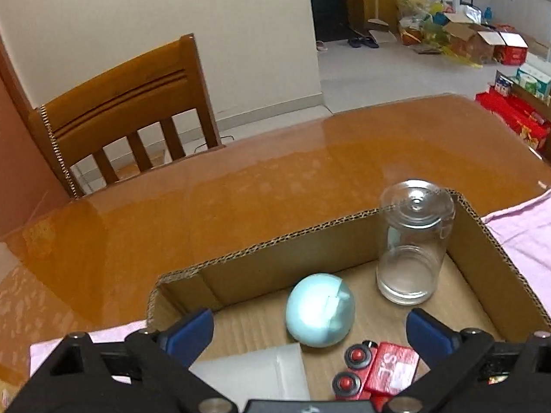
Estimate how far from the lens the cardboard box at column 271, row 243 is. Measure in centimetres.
23.0 cm
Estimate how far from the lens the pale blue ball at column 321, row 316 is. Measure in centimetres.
22.1 cm
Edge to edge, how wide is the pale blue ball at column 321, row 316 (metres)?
0.051 m
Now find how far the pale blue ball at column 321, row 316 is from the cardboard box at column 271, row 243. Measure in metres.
0.062 m
